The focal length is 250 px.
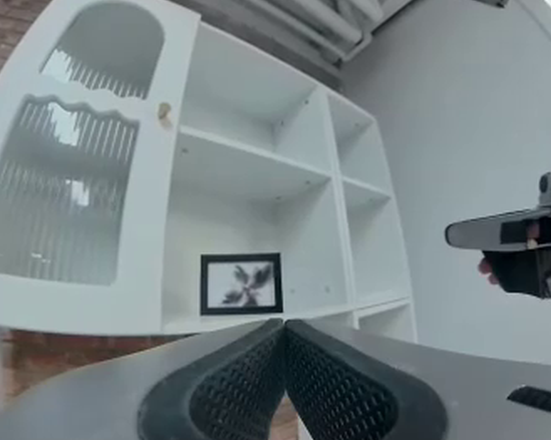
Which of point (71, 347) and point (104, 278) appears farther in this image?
point (71, 347)

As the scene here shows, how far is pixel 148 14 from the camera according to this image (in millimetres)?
393

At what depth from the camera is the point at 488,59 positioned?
2.527 feet

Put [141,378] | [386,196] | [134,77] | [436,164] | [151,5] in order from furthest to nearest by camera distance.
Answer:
[436,164]
[386,196]
[151,5]
[134,77]
[141,378]

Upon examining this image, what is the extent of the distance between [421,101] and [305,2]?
2.397 feet

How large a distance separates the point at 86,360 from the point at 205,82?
2.571 ft

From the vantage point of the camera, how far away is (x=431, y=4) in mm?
961

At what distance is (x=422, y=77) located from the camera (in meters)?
1.035

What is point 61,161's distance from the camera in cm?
27.7

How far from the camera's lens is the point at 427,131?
3.368 ft

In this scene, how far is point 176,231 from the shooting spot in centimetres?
58.8

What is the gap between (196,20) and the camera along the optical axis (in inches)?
18.06

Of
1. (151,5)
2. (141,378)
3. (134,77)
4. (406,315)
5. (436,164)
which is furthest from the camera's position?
(436,164)

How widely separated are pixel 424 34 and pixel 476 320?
4.556ft

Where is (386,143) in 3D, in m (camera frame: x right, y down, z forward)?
(0.576, -0.394, 1.210)

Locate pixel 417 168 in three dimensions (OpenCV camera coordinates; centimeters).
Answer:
(66.2, -23.2, 106.7)

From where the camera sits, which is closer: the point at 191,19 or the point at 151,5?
the point at 151,5

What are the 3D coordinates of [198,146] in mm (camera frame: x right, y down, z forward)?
(-147, -138, 454)

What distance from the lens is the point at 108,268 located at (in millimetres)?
289

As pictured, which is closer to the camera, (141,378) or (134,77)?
(141,378)

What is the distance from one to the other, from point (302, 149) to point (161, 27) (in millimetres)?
489

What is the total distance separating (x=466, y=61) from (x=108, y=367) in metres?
1.431

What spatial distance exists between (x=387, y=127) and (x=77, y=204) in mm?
1337
